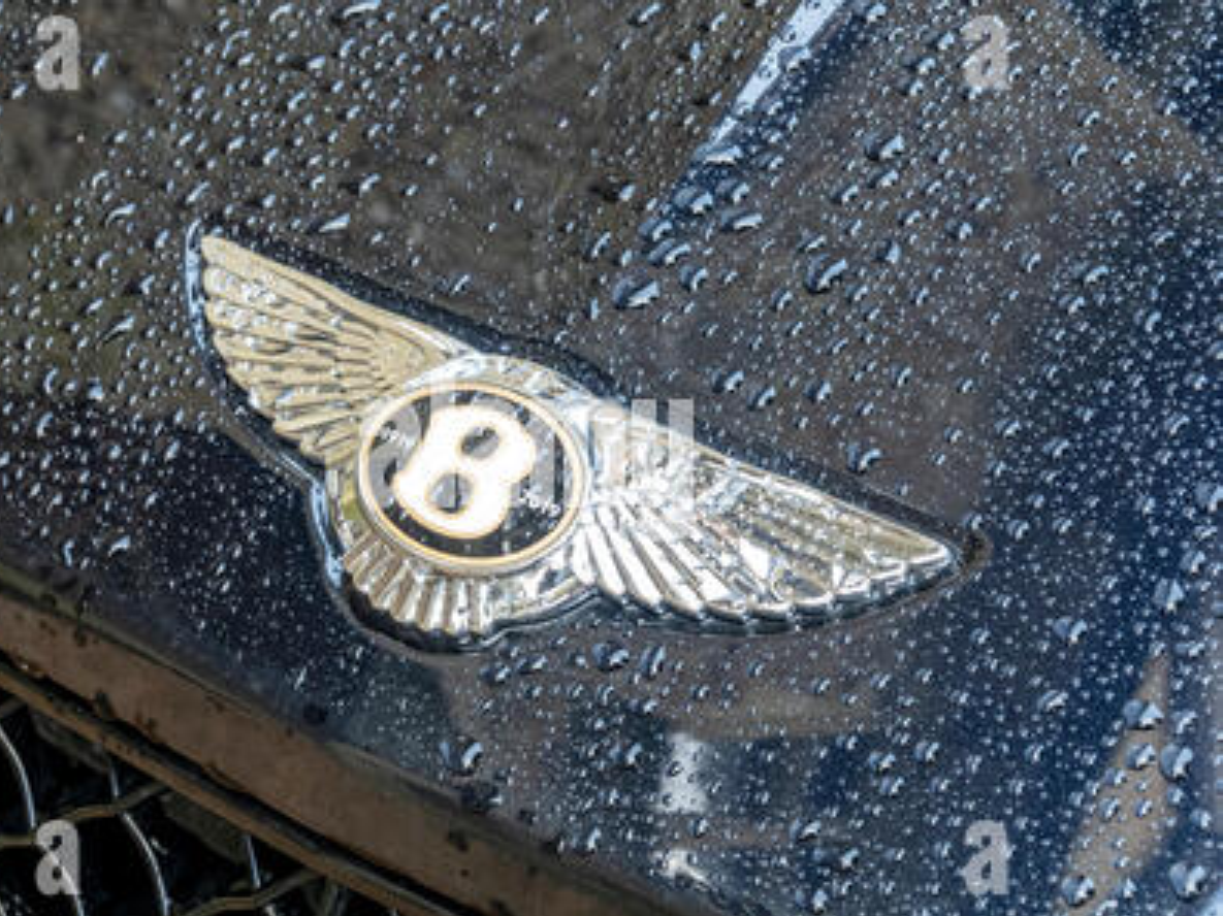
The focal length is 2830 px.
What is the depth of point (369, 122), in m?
0.53
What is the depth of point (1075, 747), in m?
0.46
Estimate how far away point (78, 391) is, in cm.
50.2
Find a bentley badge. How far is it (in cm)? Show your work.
Pixel: (524, 478)
Edges: (215, 341), (883, 601)
Size in the image = √((883 − 215)² + (601 − 341)²) = 717 px
True size ≈ 12.3 cm
Distance from the camera = focal length × true size ÷ size in the image = 2830 × 12.3 ÷ 717 = 48.5 cm
